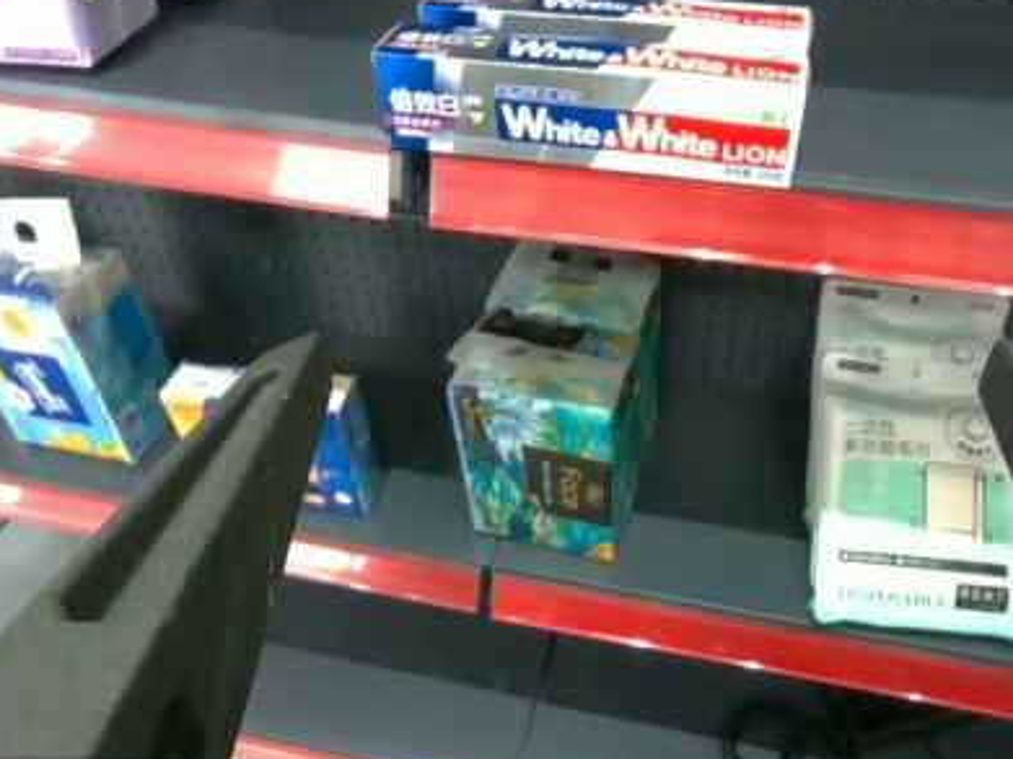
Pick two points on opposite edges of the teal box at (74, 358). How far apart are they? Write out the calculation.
Actual size ≈ 20.2 cm
Edge pixels: (9, 254), (136, 456)
Size in pixels = sqrt((136 - 9)^2 + (456 - 254)^2) = 239 px
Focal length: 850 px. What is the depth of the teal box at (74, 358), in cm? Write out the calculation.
Distance = focal length * actual size / size in pixels = 850 * 20.2 / 239 = 71.8 cm
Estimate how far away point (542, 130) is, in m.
0.45
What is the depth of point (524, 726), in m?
0.98
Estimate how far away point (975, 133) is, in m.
0.48
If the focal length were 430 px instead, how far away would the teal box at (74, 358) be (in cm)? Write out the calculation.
Distance = focal length * actual size / size in pixels = 430 * 20.2 / 239 = 36.3 cm
